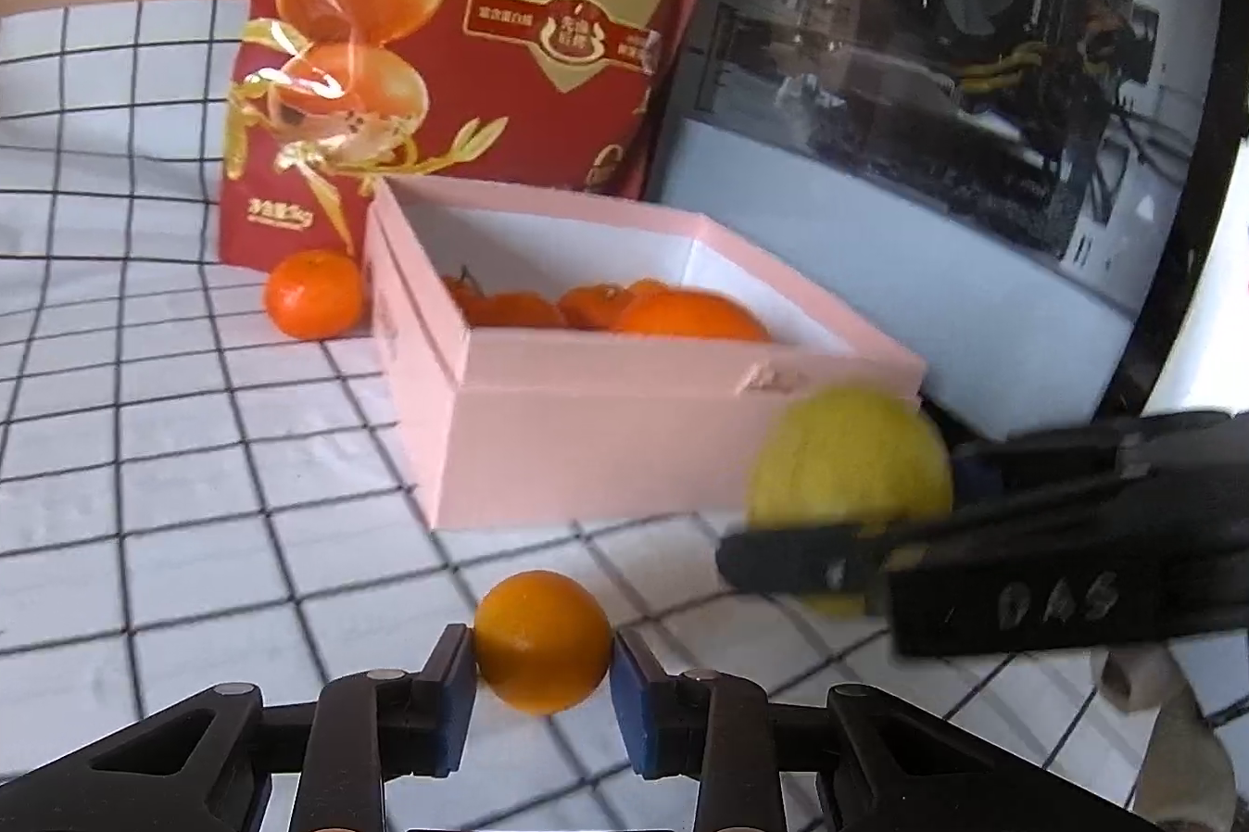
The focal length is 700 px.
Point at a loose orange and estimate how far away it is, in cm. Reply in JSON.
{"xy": [312, 293], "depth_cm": 28.8}
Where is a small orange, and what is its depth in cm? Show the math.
Pixel: (544, 642)
Edges: (489, 590), (592, 693)
Apparent span = √((592 − 489)² + (693 − 590)²) = 146 px
Actual span ≈ 3.2 cm
Distance from the camera = focal length × actual span ÷ apparent span = 700 × 3.2 ÷ 146 = 15.3 cm
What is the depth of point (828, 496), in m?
0.156
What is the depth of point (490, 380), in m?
0.187
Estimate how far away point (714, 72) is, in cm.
42.6
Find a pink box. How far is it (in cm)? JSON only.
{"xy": [626, 440], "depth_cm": 21.5}
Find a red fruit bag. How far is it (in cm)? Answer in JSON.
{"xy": [442, 51], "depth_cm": 30.3}
